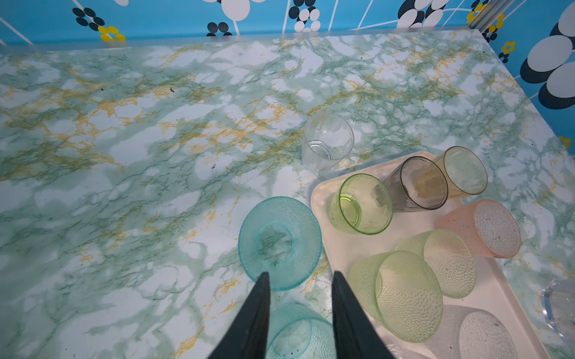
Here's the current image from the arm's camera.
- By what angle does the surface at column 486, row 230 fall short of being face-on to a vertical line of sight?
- 2 degrees
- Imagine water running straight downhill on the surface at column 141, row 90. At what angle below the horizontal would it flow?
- 0 degrees
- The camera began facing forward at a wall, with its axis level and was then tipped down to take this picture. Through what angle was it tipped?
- 71 degrees
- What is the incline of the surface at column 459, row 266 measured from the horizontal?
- 19 degrees
